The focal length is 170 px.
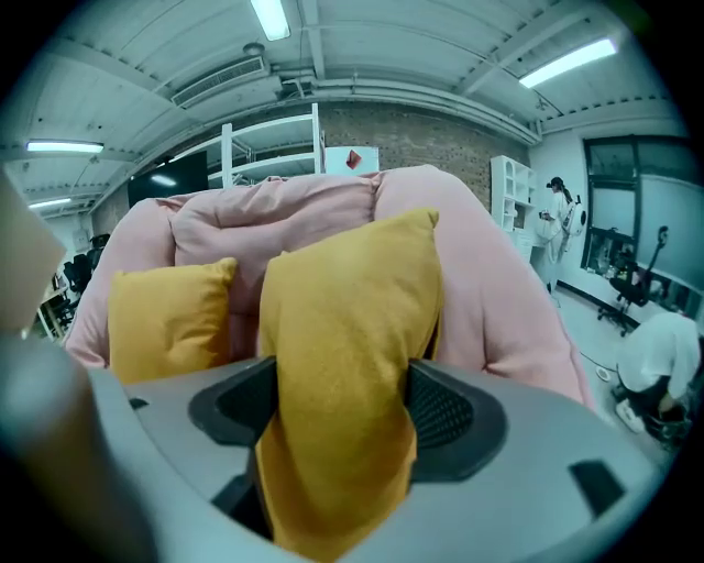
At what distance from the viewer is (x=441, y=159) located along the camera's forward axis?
1805mm

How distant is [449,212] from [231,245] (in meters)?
0.27

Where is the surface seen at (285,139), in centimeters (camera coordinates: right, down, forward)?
(-68.3, -167.5, 154.6)

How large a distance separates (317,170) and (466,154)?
7.386 ft

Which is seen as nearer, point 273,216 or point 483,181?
point 273,216

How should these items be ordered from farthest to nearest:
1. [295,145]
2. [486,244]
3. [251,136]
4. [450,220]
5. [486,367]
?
[295,145] > [251,136] > [450,220] > [486,244] > [486,367]

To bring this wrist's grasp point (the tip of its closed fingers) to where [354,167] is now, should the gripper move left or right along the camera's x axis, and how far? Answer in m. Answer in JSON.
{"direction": "right", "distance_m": 0.117}

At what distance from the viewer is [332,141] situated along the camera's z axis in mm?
1766

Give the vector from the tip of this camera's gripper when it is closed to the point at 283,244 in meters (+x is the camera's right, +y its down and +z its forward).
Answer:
(-0.068, -0.098, 0.092)

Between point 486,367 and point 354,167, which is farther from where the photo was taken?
point 354,167

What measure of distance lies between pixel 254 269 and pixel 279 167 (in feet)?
6.03

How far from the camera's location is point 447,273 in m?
0.15

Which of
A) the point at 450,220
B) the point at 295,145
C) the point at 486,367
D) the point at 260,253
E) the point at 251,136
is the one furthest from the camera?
the point at 295,145

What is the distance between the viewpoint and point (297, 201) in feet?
0.68

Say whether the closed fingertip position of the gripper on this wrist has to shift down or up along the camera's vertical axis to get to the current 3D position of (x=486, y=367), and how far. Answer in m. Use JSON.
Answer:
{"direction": "down", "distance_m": 0.026}

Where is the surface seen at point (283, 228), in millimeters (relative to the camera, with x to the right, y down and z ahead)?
(-77, -67, 200)

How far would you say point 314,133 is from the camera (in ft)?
4.07

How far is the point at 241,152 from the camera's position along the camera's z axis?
1611 mm

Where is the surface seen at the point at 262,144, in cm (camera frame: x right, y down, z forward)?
(-99.6, -167.6, 157.7)

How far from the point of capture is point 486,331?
11.4cm

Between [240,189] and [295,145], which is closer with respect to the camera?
[240,189]

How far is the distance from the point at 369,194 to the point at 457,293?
0.19 meters

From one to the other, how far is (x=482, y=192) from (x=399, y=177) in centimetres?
289.4

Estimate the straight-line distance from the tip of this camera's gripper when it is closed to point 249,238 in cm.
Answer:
17.8

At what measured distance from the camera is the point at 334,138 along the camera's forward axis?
1.75 m

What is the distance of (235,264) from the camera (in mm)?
193

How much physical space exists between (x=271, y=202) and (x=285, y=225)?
1.64 inches
